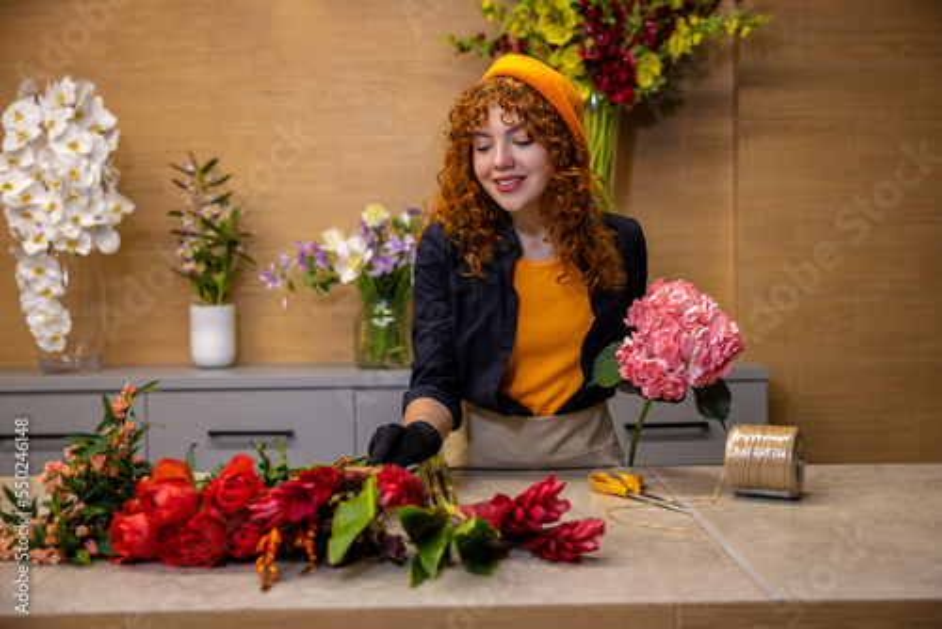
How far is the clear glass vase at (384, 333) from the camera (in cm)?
290.8
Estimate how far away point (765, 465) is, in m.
1.44
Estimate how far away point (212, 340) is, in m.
2.96
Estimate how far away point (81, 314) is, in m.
2.93
